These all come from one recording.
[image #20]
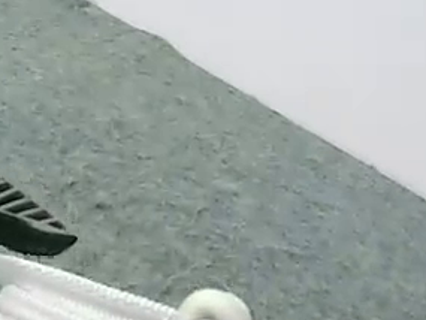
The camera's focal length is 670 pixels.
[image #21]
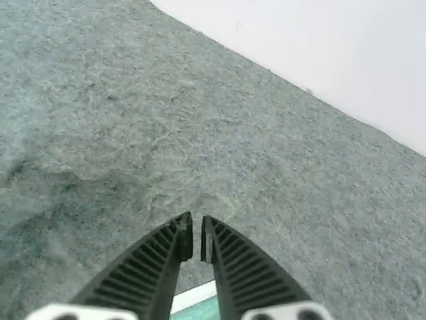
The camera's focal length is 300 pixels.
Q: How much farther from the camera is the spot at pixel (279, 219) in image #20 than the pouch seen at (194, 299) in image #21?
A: 26.8 cm.
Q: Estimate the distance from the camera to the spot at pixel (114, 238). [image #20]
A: 43.0 cm.
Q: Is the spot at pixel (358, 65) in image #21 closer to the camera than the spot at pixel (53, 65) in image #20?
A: Yes.
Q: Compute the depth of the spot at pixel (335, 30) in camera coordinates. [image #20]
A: 56.4 cm.
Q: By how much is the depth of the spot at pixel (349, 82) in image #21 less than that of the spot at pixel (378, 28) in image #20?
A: 11.4 cm.
